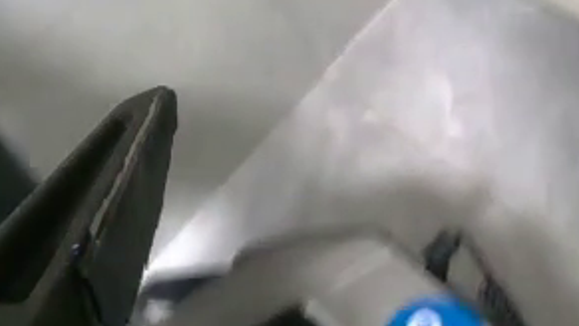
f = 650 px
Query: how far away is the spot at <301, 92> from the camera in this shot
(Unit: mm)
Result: 972 mm
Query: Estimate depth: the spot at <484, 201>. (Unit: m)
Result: 0.810 m
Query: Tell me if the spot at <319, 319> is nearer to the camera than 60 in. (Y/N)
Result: Y
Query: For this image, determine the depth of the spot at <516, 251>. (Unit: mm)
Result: 771 mm
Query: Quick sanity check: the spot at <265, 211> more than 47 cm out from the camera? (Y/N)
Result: Y
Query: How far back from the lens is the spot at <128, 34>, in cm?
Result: 75.1 cm
